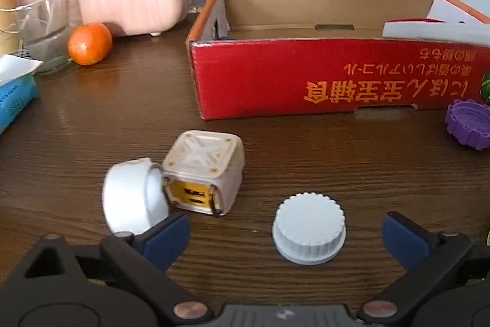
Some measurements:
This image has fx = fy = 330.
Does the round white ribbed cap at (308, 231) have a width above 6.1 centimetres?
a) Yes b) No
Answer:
b
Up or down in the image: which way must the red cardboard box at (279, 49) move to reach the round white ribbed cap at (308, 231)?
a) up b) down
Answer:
b
